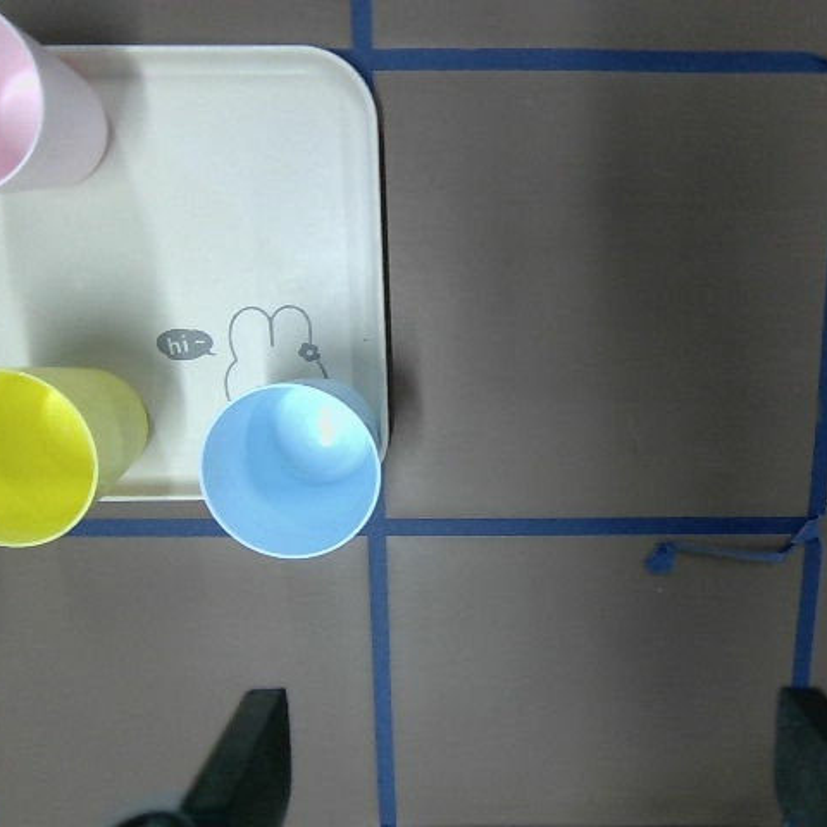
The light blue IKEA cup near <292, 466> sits 39.5 cm from the camera.
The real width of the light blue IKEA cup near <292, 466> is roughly 7.9 cm.
